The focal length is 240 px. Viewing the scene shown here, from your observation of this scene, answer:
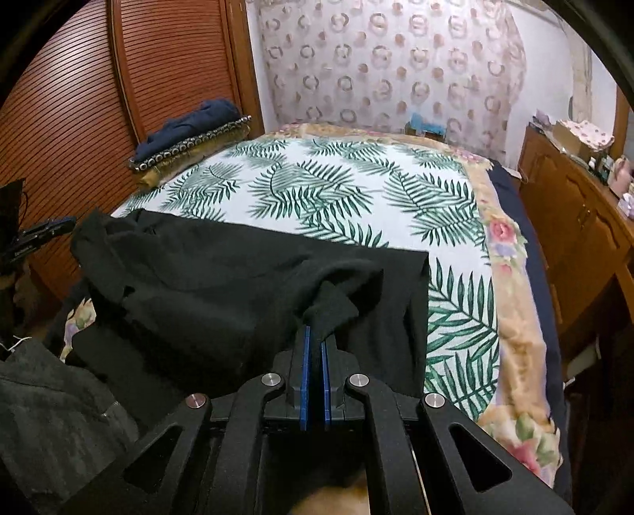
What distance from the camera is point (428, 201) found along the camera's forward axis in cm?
27.3

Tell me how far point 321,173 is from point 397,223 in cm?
14.9

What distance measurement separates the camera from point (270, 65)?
5.383 ft

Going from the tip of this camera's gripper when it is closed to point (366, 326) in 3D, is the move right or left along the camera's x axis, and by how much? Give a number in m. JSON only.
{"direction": "right", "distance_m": 0.030}

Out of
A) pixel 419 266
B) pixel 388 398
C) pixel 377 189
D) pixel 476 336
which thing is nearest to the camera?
pixel 388 398

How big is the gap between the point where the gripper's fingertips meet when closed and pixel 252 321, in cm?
4.4

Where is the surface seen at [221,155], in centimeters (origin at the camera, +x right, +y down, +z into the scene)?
(-19.6, -24.2, 45.2)

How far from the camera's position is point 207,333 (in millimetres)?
134

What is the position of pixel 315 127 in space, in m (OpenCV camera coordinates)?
(0.001, -0.883, 1.336)

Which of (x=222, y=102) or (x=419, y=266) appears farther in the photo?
(x=222, y=102)

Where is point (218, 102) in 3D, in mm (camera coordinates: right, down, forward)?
(-212, -370, 417)

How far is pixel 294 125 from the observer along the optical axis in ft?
4.468

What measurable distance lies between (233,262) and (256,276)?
3.1 cm

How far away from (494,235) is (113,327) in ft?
2.794

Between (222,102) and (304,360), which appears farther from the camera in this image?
(222,102)

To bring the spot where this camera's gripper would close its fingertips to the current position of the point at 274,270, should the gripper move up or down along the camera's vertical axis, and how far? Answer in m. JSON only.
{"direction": "up", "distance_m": 0.036}

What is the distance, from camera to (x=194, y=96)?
86.1 cm

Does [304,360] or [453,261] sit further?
[453,261]

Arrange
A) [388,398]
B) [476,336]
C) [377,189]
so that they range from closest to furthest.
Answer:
[388,398] < [476,336] < [377,189]

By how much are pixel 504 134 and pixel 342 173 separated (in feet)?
6.639

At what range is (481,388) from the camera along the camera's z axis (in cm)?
12.5

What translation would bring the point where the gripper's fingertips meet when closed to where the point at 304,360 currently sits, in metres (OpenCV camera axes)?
(-0.005, -0.004, -0.042)

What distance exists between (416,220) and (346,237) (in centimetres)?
8.4

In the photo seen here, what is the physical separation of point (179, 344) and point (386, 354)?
0.127 metres

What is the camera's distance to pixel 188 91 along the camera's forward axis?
2.668 feet

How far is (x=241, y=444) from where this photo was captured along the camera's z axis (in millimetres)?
48

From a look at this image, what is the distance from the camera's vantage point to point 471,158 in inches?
41.02
